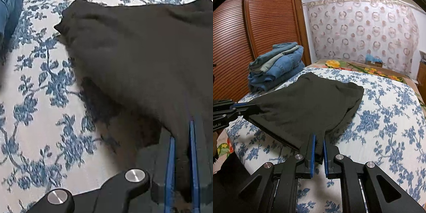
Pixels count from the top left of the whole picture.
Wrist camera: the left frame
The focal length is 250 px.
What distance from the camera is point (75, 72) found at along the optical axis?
0.253 metres

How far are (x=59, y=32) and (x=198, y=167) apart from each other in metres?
0.262

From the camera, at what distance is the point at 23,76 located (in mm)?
257

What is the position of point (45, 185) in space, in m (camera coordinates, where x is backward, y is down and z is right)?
(-0.179, 0.058, -0.048)

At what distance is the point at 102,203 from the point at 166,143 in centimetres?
4.4

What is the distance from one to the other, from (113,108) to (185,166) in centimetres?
11.5

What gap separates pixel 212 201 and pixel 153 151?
1.37 inches

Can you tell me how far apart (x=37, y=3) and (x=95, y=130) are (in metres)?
0.259

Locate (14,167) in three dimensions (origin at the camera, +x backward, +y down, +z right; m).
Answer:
(-0.190, 0.050, -0.076)

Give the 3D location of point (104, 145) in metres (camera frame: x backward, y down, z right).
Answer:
(-0.196, 0.030, -0.002)

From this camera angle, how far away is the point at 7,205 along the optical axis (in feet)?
0.557

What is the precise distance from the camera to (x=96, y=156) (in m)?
0.191

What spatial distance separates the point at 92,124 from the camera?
0.211 meters

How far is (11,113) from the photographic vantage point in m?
0.225

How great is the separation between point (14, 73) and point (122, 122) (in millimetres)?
134

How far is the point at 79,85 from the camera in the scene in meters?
0.242

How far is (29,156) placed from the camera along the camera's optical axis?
0.642ft

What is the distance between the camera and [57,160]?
19.2 centimetres
